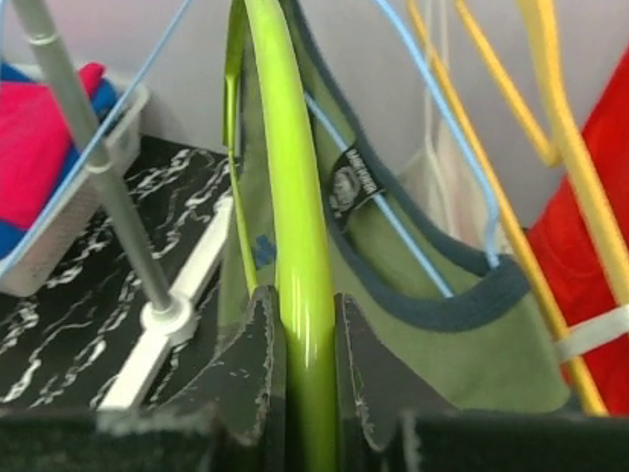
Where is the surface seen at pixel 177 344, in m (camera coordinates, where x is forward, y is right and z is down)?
(0.671, -0.153, 0.122)

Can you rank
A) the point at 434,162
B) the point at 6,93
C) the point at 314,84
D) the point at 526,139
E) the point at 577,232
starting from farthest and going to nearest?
the point at 6,93 → the point at 526,139 → the point at 577,232 → the point at 434,162 → the point at 314,84

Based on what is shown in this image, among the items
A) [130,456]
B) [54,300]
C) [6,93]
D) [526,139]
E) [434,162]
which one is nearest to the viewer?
[130,456]

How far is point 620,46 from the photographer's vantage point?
0.533 m

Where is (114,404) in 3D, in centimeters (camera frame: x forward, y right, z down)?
(61.2, -20.4, 17.2)

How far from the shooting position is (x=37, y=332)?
0.698m

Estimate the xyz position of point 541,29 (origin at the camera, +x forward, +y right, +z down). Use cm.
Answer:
(23.7, 9.1, -8.3)

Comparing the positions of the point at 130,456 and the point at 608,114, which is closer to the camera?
the point at 130,456

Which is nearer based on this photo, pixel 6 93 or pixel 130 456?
pixel 130 456

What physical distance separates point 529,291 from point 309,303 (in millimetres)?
151

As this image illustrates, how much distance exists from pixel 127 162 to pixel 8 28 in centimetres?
25.8

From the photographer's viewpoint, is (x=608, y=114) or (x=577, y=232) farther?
(x=577, y=232)

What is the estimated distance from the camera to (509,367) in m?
0.250

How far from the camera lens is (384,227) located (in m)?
0.345

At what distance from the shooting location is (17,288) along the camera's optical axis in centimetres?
70.3

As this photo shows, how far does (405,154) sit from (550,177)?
0.172 m

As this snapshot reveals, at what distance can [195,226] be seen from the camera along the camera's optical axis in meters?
0.788

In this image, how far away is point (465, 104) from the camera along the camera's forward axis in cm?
64.7

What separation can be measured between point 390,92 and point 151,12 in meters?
0.310

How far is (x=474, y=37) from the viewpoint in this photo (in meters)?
0.316

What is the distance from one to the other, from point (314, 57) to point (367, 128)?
1.189ft

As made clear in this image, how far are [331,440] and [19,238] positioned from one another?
0.647 m

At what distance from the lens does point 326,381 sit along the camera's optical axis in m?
0.108
